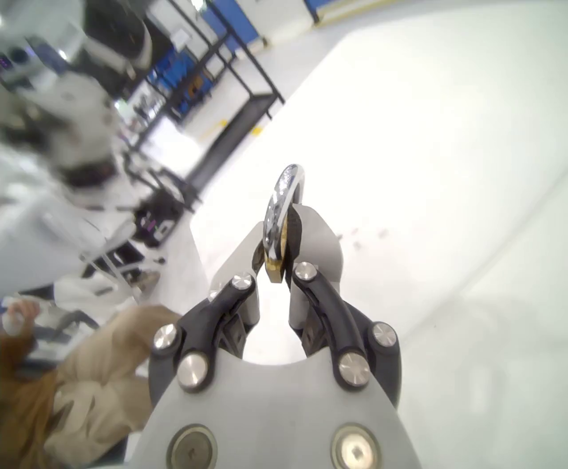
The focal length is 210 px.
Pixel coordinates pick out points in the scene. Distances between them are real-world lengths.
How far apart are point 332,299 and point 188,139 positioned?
322.8cm

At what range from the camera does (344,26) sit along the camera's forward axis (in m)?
1.983

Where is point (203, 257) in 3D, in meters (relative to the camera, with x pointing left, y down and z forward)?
(0.146, 0.059, 0.398)

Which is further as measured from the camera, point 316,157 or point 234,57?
point 234,57

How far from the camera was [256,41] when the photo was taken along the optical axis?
3.321 metres

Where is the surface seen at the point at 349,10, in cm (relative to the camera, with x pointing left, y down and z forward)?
(-70.7, -225.1, 208.7)

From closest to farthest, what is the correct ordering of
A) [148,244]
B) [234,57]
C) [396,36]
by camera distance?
[396,36] → [148,244] → [234,57]

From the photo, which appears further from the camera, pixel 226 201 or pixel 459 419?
pixel 226 201

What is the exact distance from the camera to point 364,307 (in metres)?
0.187

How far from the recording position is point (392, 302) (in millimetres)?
176

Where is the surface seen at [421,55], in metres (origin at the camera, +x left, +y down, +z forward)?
(-0.194, -0.236, 0.278)

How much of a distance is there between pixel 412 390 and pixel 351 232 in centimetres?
14.1

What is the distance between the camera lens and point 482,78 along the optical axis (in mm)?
207

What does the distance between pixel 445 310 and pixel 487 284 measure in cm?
3.4

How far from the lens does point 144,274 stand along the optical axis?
5.698 ft

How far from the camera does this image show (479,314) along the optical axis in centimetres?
13.9

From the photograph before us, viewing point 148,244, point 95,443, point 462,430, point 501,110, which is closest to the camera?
point 462,430

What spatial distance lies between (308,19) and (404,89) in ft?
10.989

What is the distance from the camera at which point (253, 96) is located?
4.444 feet

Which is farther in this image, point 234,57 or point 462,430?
point 234,57

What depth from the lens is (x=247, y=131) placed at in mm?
1180

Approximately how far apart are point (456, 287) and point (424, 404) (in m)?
0.085

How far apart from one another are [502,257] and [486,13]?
1.076 feet
